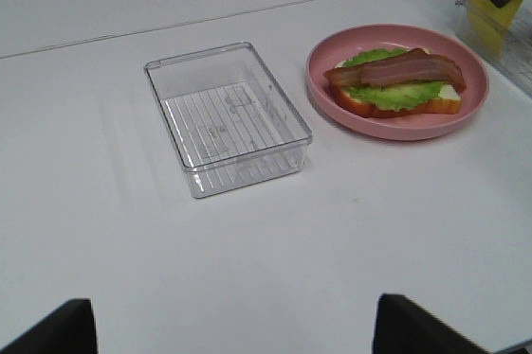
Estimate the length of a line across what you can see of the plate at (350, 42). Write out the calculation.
True span ≈ 20.4 cm
Edge pixels: (306, 75), (488, 89)
Apparent span = √((488 - 306)² + (89 - 75)²) = 183 px
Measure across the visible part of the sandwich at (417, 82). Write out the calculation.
True span ≈ 15.5 cm
Edge pixels: (329, 82), (465, 82)
Apparent span = 465 - 329 = 136 px
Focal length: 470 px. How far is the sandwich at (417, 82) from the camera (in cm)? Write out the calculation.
Distance = focal length · true span / apparent span = 470 · 15.5 / 136 = 53.6 cm
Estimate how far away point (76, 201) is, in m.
0.473
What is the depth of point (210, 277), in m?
0.412
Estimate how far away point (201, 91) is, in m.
0.589
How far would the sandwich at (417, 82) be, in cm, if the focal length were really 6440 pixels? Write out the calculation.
Distance = focal length · true span / apparent span = 6440 · 15.5 / 136 = 734.0 cm
